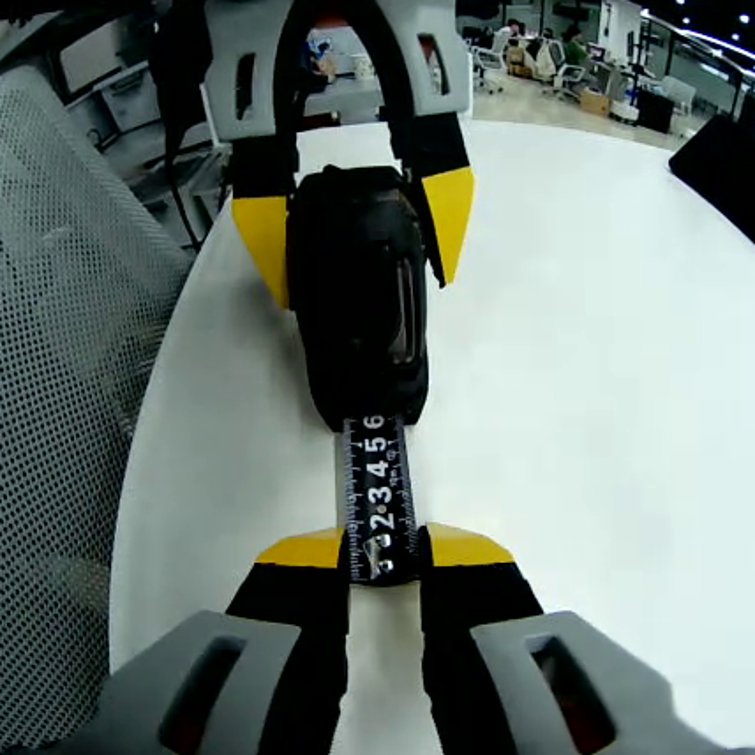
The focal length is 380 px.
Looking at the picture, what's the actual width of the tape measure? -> The tape measure is roughly 23 mm across.
